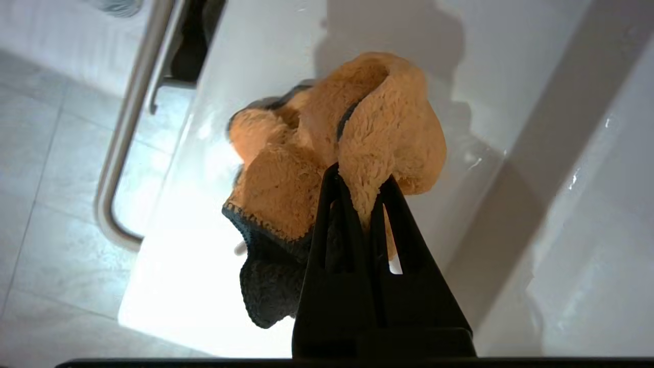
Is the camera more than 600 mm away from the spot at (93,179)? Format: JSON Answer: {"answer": true}
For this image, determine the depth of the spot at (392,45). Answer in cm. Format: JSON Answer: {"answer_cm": 23.4}
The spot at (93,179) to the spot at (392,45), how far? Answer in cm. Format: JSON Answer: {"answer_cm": 95.0}
